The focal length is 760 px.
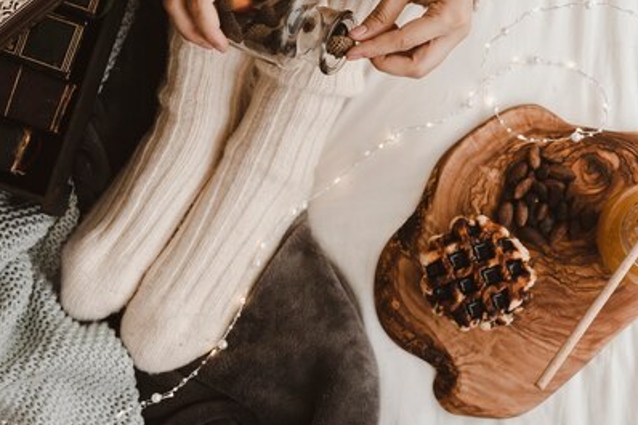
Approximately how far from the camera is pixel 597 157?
2.29ft

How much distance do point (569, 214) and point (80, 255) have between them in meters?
0.46

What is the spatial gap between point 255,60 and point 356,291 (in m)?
0.25

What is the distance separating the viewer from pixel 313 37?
0.57 m

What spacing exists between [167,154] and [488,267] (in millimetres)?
322

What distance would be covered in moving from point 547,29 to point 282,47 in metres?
0.32

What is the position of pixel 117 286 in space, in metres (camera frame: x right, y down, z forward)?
(-0.19, 0.07, 0.73)

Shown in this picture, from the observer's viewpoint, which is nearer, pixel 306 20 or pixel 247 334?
pixel 306 20

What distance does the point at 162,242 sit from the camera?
2.46ft

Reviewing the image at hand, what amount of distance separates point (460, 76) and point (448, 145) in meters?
0.07

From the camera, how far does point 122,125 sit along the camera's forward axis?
80 centimetres

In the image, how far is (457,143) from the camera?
74cm

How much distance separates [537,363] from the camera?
709 millimetres

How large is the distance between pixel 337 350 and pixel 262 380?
0.28 feet

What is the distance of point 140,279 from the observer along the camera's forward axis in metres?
0.75

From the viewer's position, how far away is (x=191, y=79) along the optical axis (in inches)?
28.0

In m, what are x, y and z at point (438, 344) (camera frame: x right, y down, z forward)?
(0.11, 0.13, 0.72)

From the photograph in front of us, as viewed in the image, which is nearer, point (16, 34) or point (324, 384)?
point (16, 34)

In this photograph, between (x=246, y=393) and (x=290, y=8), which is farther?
(x=246, y=393)

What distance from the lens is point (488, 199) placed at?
28.7 inches

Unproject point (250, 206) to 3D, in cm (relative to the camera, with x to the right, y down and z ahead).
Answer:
(-7, -1, 73)
